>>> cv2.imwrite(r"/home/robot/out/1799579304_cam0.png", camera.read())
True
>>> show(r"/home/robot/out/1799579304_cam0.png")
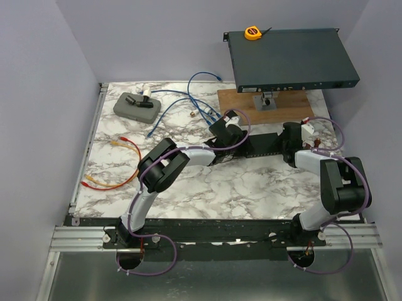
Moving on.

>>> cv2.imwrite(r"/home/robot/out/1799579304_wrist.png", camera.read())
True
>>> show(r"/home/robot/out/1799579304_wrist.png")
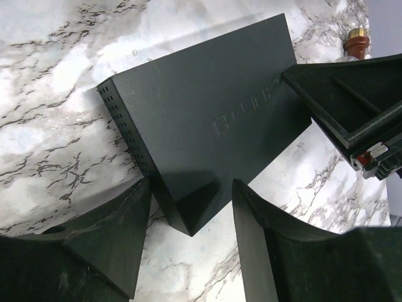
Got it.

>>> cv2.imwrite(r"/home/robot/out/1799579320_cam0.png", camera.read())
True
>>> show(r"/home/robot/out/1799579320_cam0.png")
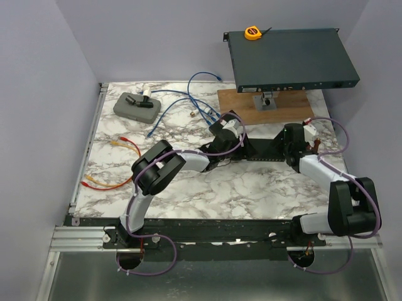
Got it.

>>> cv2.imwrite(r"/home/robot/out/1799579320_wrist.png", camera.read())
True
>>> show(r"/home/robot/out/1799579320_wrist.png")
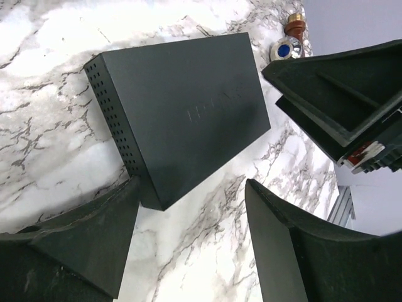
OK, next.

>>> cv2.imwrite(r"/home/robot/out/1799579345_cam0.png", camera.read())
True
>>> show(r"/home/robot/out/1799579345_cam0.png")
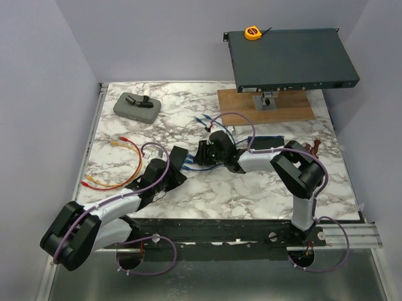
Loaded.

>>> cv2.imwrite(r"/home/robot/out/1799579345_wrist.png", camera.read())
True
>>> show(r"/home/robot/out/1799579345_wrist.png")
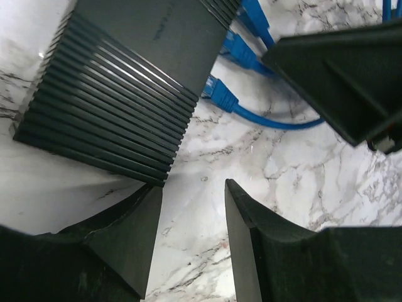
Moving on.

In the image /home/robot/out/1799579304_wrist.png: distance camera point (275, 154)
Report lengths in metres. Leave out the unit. 0.192
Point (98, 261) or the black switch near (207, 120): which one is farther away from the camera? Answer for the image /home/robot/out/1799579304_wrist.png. black switch near (207, 120)
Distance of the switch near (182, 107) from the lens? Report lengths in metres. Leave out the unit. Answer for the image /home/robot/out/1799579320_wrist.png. 0.170
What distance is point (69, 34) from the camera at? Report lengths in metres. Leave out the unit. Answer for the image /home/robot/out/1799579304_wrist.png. 0.125
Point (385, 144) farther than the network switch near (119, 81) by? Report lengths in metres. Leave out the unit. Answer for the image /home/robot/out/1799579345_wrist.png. 0.042
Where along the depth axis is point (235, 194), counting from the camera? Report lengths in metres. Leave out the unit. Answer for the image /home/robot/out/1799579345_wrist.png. 0.113
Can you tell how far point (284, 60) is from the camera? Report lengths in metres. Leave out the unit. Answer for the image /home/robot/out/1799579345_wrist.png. 0.153
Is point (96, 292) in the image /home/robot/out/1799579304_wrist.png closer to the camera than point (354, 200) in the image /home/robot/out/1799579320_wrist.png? yes
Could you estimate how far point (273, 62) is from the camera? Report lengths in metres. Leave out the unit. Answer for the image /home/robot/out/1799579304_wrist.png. 0.186
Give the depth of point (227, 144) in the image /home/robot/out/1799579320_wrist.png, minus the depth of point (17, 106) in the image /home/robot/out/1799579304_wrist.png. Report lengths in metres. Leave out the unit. 0.092
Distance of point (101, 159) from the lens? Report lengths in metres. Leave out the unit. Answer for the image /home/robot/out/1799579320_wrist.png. 0.153
